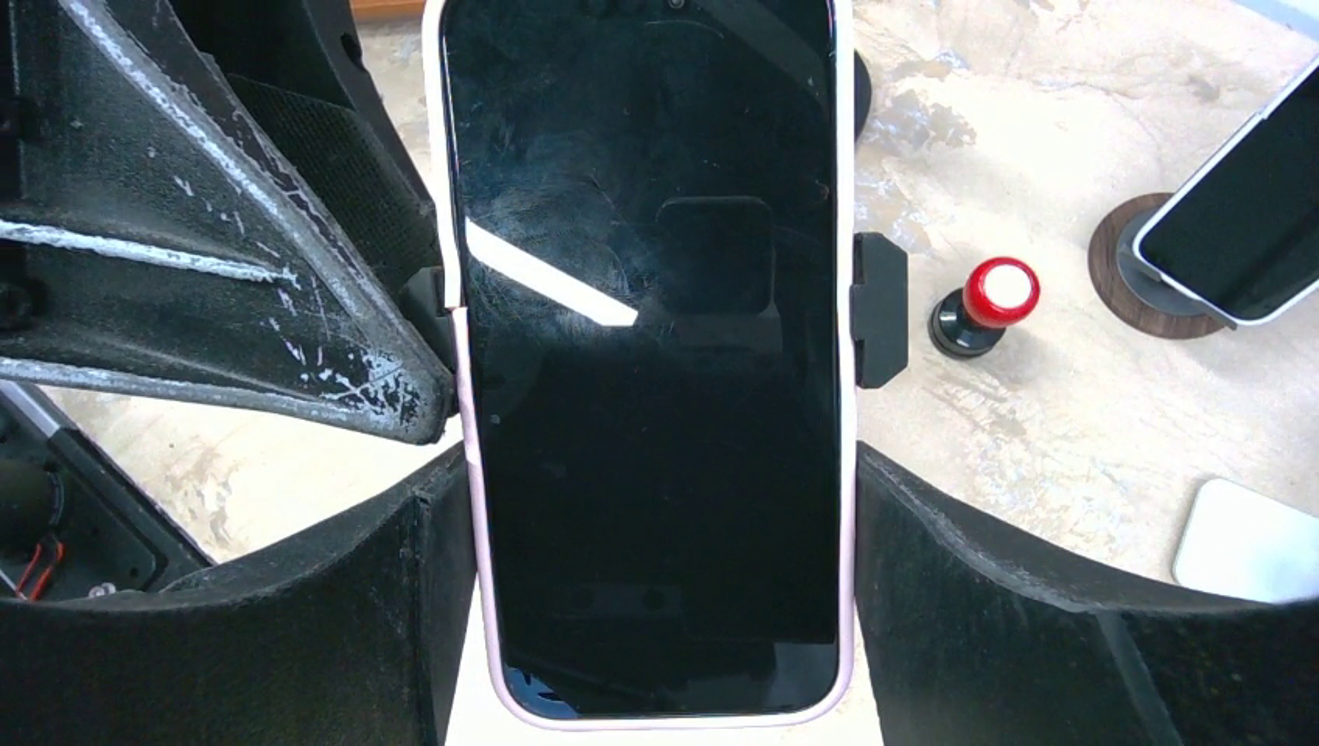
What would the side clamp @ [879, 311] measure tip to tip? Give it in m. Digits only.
0.028
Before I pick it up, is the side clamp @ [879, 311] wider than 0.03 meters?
No.
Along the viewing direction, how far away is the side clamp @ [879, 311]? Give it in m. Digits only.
0.122
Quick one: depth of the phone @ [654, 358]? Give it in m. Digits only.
0.126
